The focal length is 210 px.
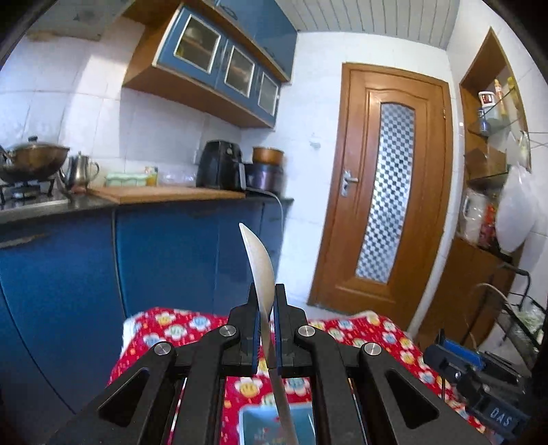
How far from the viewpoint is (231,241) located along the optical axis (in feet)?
3.248

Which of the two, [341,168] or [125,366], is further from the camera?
[341,168]

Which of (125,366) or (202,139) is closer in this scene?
(125,366)

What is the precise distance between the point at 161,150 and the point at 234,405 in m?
1.201

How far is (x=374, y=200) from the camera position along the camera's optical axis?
4.232ft

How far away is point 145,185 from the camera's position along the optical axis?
88.8cm

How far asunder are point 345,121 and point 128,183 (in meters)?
1.391

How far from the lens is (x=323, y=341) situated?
70 millimetres

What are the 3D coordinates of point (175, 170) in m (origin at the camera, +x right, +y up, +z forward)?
(-0.562, 0.387, 1.145)

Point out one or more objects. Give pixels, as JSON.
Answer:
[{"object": "silver spoon", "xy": [260, 264]}, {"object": "wire rack", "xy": [514, 315]}]

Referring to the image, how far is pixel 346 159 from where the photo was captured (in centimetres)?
132.1

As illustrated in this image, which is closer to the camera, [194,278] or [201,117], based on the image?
[194,278]

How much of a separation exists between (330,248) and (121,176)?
4.439ft

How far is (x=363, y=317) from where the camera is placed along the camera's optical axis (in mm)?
464

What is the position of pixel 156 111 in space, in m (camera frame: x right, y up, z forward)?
(-0.616, 0.671, 0.892)

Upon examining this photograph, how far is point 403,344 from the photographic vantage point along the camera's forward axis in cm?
35.5

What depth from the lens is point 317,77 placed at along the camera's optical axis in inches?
50.46

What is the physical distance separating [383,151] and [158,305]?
5.013 ft
